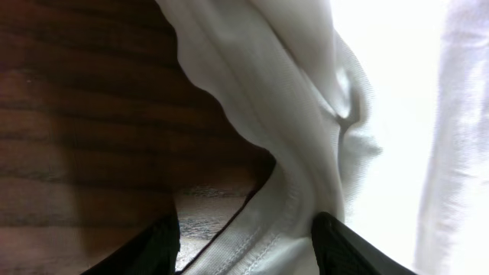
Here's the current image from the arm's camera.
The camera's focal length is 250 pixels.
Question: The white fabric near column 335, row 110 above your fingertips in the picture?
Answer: Yes.

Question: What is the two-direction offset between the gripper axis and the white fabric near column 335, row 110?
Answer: Right 3.8 cm / up 3.7 cm.

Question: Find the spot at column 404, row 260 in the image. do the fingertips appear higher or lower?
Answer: Higher.

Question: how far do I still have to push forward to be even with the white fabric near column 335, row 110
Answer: Around 2.7 cm.

